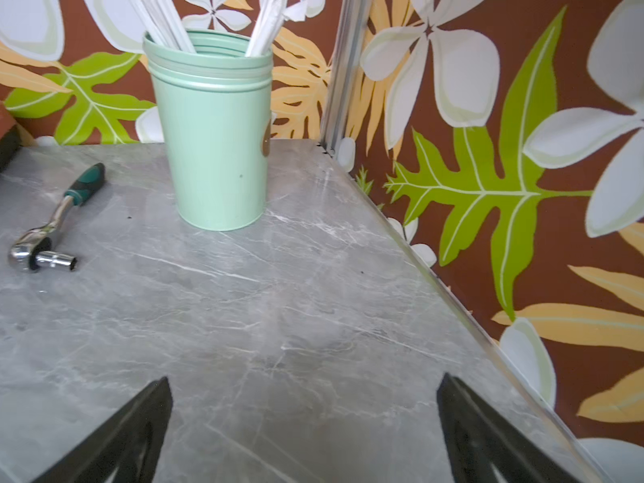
How far is the green straw cup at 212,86 from the end of the gripper fingers?
[A] 9 cm [B] 4 cm [C] 21 cm [D] 2 cm
Answer: [C]
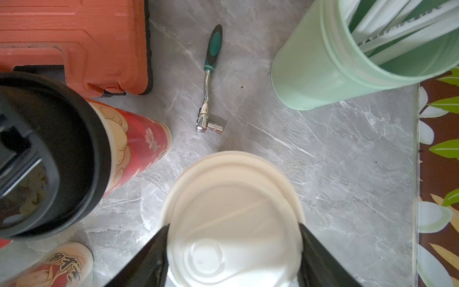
How far is the orange tool case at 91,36 from the end of the gripper fingers?
[A] 10 cm [B] 16 cm [C] 26 cm
Answer: [C]
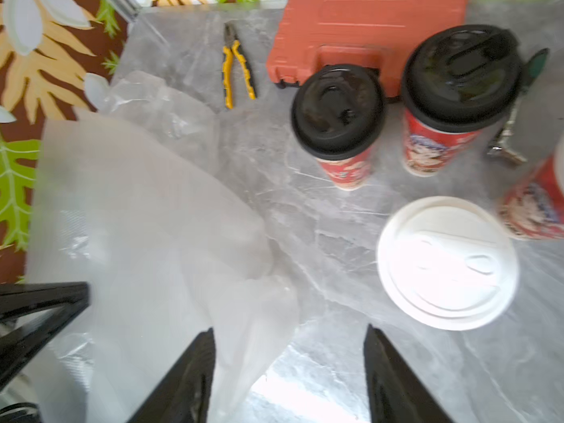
How far is the white lid at 446,256 from the end of the gripper fingers?
[A] 9 cm [B] 6 cm [C] 23 cm [D] 15 cm
Answer: [D]
